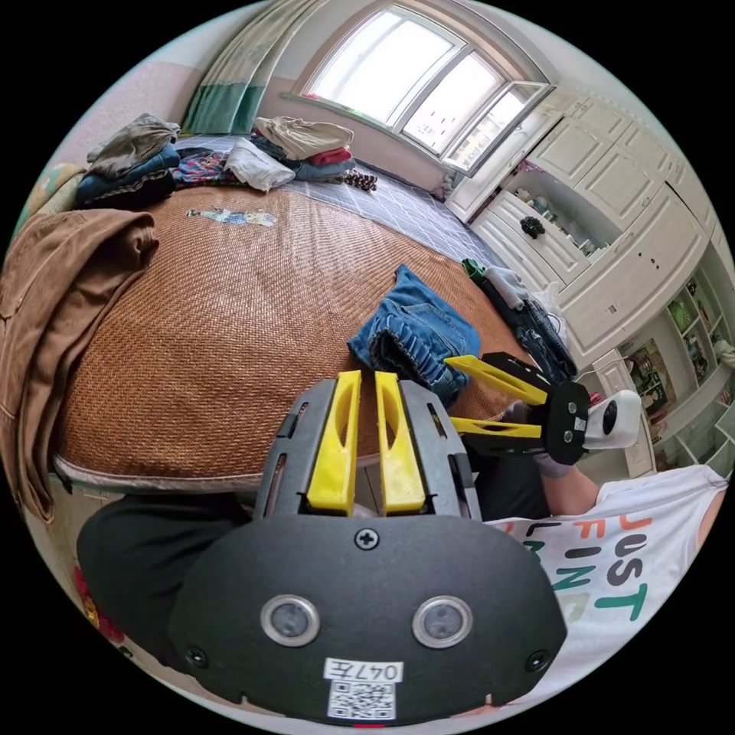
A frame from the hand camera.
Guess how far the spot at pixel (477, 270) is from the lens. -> 139.9 cm.
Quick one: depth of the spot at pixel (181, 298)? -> 31.0 cm.
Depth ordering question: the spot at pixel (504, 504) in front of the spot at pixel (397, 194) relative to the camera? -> Yes.
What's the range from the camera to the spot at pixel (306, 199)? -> 82.4 cm.
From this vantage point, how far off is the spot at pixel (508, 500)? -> 61.7 cm.
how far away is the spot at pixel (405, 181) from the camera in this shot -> 285.2 cm.
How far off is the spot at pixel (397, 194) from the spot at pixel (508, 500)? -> 308.0 cm.
